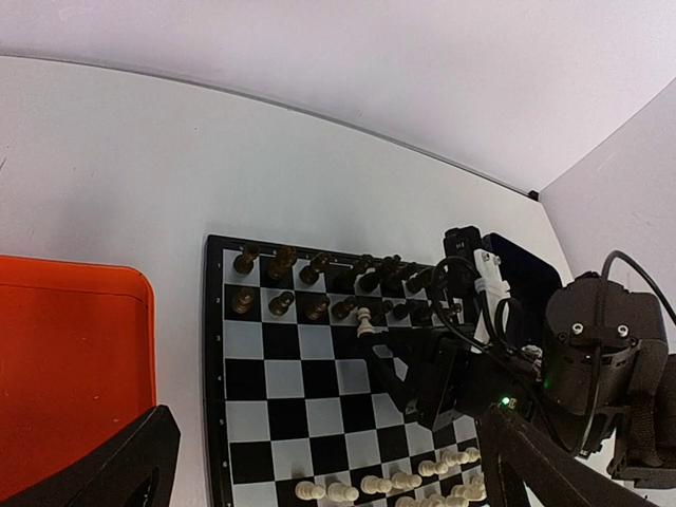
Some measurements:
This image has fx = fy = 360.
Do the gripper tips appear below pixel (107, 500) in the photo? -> no
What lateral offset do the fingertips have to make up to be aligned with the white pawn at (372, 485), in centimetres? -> right by 4 cm
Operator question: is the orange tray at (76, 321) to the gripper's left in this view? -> yes
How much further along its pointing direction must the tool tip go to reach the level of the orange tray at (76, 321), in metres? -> 0.12 m
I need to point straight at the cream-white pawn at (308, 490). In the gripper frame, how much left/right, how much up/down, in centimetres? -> left by 1 cm and down by 17 cm
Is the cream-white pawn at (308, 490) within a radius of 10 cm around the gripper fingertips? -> no
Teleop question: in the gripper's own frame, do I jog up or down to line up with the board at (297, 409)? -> down
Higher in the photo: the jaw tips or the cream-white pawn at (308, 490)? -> the jaw tips
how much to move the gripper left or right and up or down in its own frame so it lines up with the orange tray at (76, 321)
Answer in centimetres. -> left by 19 cm and down by 6 cm
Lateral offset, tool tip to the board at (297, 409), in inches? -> left by 1 in
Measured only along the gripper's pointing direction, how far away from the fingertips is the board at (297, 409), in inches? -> 5 in
